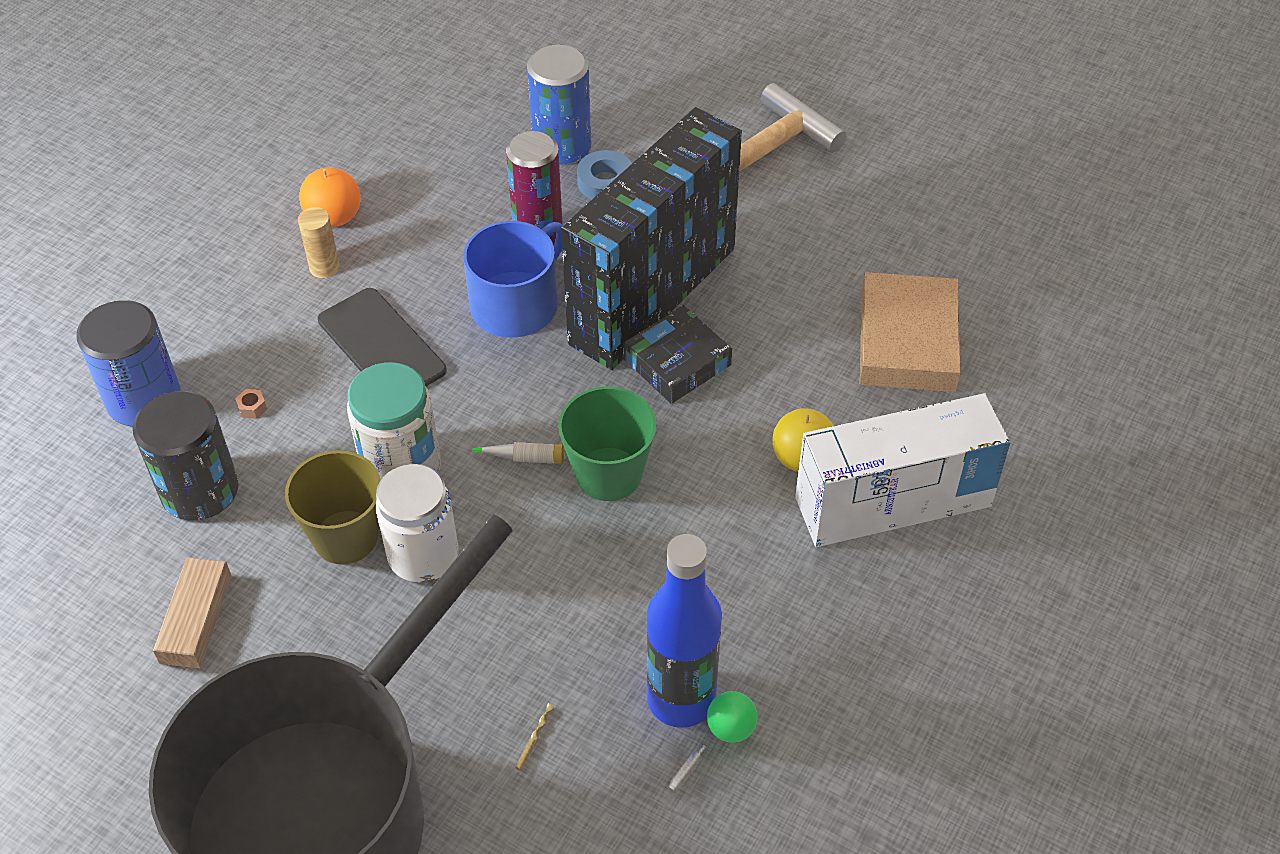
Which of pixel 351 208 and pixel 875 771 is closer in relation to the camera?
pixel 875 771

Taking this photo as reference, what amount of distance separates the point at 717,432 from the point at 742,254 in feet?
0.79

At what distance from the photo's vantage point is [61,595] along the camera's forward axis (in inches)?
57.77

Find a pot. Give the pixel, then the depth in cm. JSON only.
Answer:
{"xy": [303, 746], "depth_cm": 137.1}

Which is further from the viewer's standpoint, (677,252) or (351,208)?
(351,208)

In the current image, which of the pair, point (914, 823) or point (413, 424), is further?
point (413, 424)

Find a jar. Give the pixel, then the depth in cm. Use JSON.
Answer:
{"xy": [393, 418], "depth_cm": 144.0}

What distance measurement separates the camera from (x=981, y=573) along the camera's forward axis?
4.853ft

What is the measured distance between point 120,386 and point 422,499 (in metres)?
0.34

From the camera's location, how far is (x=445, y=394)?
1609mm

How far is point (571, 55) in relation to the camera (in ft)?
5.70

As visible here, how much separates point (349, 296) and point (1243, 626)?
3.060 feet

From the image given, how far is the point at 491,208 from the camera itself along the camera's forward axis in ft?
5.80

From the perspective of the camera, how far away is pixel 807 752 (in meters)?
1.37

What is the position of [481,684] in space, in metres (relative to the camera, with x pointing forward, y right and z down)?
(1.411, -0.138, 0.225)

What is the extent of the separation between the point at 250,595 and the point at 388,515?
171 millimetres

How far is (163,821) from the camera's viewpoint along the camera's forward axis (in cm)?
123.8

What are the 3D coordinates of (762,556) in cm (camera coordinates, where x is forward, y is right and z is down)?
(149.1, 11.3, 11.9)

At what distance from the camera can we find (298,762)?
1362 millimetres
